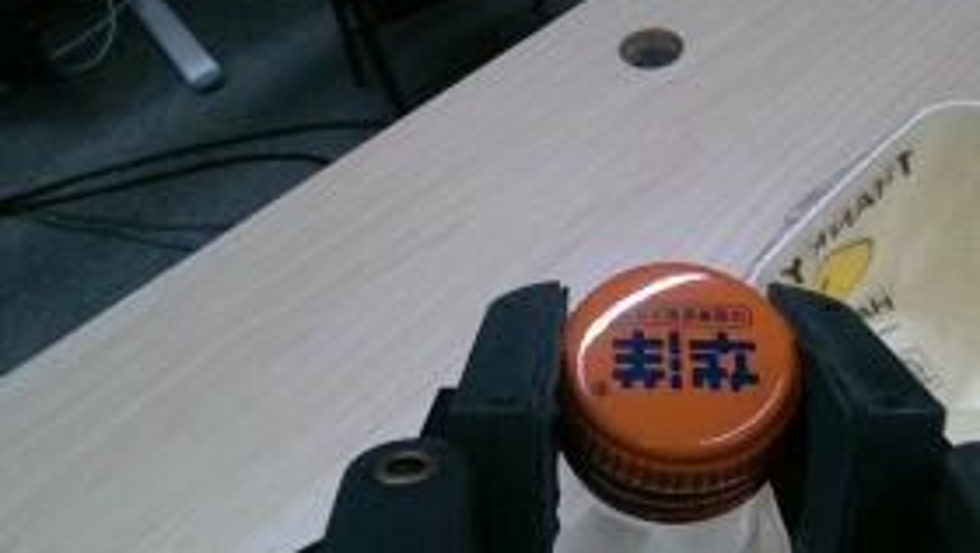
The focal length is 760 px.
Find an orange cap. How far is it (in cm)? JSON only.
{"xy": [680, 351], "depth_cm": 9.0}
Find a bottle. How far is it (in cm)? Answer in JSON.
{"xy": [649, 495], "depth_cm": 8.6}
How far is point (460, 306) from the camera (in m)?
0.46
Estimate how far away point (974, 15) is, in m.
0.56
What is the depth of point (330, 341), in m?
0.45
